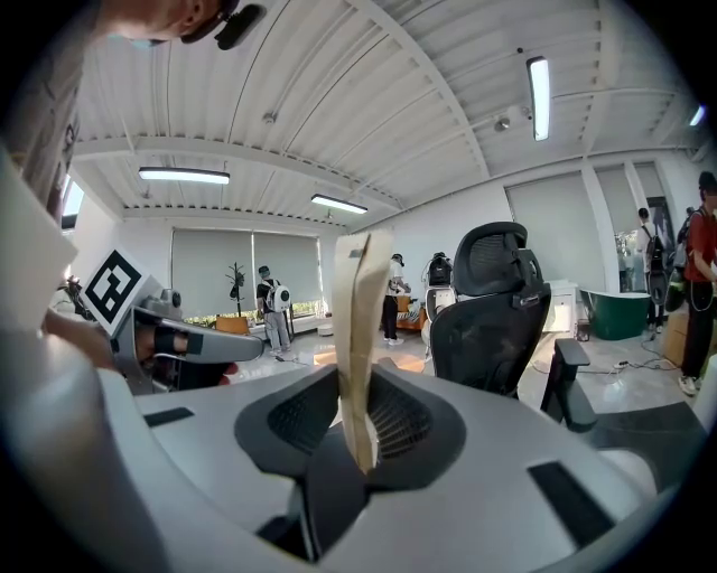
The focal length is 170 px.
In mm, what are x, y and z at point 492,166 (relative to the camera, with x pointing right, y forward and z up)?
(2303, 2089, 2025)

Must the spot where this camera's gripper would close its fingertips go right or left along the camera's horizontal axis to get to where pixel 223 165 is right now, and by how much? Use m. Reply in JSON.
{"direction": "left", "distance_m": 1.835}

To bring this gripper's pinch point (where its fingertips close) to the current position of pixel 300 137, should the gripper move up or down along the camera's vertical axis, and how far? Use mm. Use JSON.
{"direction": "up", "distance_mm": 1787}

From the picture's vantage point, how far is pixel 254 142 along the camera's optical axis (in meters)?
1.479

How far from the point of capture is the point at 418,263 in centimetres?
358.7

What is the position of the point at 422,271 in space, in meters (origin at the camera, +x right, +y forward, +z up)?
(1.408, 3.530, 0.274)

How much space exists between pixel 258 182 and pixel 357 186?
1672 mm

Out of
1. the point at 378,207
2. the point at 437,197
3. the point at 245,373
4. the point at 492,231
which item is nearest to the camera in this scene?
the point at 492,231

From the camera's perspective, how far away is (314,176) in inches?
84.44

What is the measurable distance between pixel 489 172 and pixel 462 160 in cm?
55.9

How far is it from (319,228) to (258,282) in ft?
6.876

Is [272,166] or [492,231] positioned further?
[272,166]

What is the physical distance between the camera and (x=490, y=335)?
35.4 cm

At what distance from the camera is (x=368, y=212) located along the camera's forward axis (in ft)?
13.322

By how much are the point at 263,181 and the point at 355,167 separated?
1492mm

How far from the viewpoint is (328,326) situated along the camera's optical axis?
3743 mm

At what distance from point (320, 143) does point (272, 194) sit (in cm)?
146.7

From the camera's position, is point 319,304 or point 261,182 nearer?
point 261,182

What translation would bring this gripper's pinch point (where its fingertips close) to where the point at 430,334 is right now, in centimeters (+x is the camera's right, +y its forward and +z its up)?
(17.5, 25.8, -6.3)

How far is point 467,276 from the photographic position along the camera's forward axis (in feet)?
1.243

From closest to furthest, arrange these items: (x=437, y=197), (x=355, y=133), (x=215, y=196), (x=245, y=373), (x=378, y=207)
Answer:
(x=355, y=133), (x=245, y=373), (x=215, y=196), (x=437, y=197), (x=378, y=207)

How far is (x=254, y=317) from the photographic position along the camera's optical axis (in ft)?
11.180

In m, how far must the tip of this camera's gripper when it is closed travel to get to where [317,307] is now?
4.486

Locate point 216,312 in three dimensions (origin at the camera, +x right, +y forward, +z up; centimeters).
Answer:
(-294.7, 290.4, -60.3)

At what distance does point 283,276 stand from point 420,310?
10.293 feet

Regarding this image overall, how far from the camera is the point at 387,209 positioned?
387.4 centimetres
